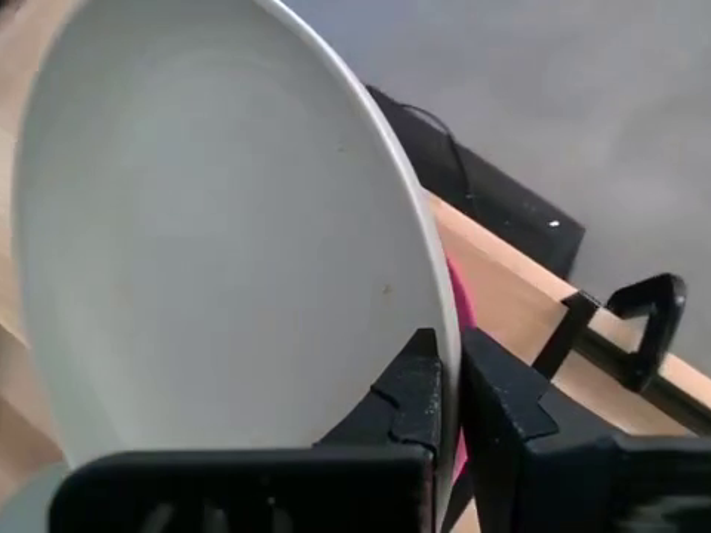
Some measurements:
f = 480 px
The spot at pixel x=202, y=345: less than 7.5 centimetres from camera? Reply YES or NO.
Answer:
NO
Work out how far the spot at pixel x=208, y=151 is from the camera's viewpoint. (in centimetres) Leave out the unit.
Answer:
15.6
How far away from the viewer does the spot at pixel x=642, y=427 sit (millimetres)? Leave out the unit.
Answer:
361
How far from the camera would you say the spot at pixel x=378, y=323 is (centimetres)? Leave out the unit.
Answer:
12.3
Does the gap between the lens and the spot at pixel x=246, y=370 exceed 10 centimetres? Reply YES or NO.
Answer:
YES
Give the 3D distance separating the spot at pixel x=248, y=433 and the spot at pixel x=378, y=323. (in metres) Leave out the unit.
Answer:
0.071
